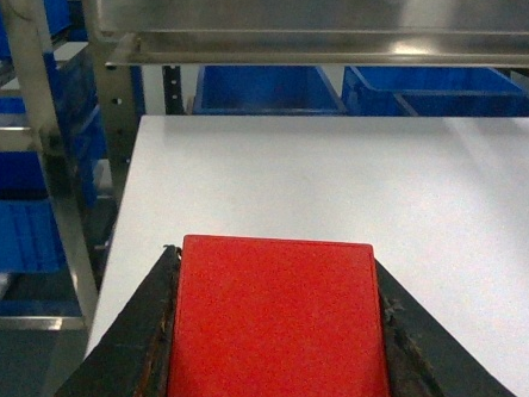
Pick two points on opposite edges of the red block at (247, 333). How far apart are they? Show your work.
True size ~ 3.4 cm
Opposite edges: (174, 333), (381, 333)
Size in pixels = 381 - 174 = 207 px
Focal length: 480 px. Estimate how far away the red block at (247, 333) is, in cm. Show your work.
Distance from the camera = focal length * true size / size in pixels = 480 * 3.4 / 207 = 7.9 cm
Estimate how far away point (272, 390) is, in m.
0.07
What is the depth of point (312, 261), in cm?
8.4
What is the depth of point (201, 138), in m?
0.50
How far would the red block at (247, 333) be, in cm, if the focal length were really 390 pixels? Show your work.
Distance from the camera = focal length * true size / size in pixels = 390 * 3.4 / 207 = 6.4 cm
